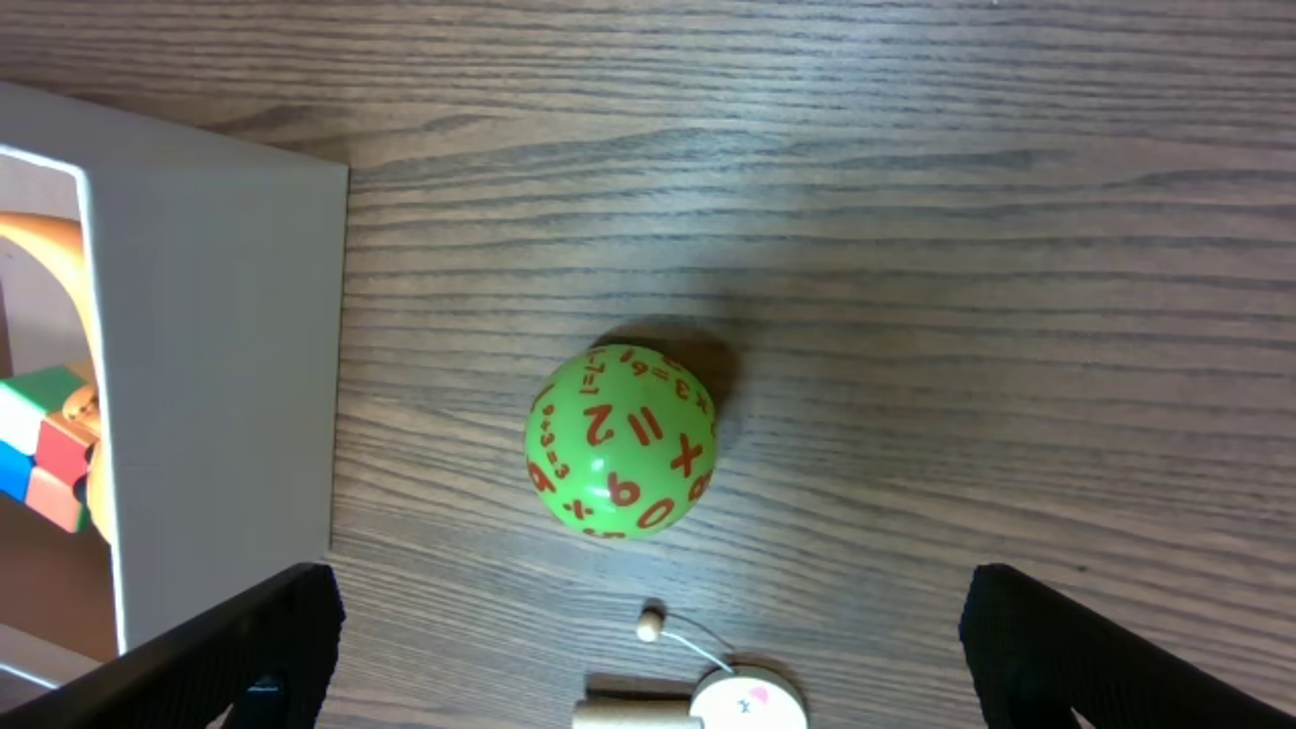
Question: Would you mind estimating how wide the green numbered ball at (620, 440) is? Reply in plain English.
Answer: Best guess: 6.2 cm.

